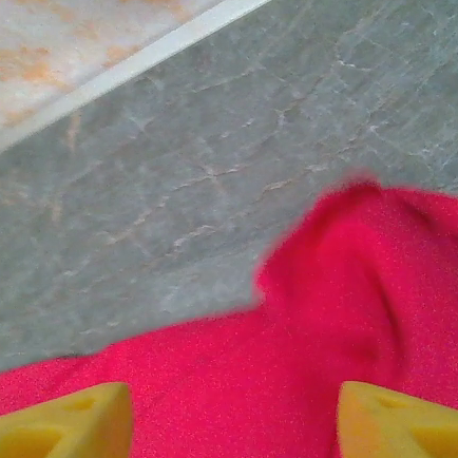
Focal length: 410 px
(1) gripper has to go left to reach the shirt at x=345, y=283?
Solution: No.
(2) depth of the shirt at x=345, y=283
Solution: 248 mm.
